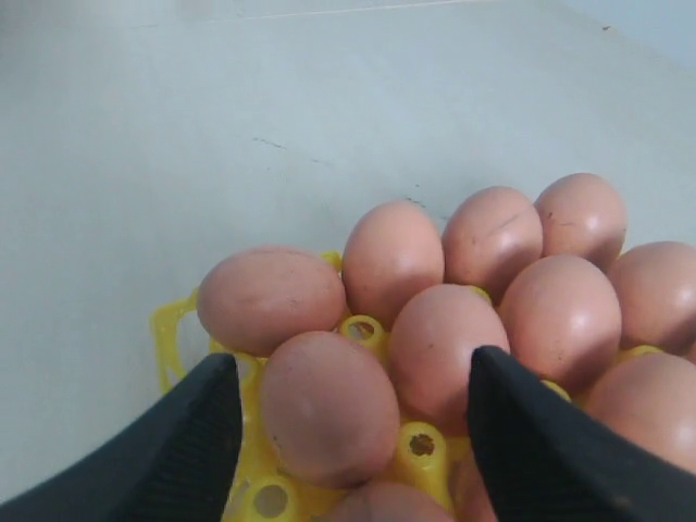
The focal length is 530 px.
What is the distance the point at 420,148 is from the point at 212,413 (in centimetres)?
32.2

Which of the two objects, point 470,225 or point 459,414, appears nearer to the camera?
point 459,414

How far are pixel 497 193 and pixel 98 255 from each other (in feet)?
0.71

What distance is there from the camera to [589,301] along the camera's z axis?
183mm

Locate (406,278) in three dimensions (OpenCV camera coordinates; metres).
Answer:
(0.023, 0.015, 0.202)

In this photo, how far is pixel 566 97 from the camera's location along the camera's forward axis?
468 mm

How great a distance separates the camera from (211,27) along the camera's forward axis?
555mm

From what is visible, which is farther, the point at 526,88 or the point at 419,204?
the point at 526,88

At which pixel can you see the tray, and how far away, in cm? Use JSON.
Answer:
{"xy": [175, 326], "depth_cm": 21.7}

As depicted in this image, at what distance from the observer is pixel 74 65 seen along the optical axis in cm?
47.5

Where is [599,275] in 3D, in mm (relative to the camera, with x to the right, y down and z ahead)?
(89, 13, 190)

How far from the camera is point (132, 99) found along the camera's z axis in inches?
17.05

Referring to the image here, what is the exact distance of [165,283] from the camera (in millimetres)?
285

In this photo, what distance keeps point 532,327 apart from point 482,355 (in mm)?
85

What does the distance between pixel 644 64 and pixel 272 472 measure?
0.53m

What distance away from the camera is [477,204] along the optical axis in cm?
22.3

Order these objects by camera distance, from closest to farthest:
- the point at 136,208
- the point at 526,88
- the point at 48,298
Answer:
the point at 48,298 → the point at 136,208 → the point at 526,88

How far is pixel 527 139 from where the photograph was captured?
0.41m

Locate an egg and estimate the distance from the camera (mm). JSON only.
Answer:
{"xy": [326, 408], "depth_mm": 156}
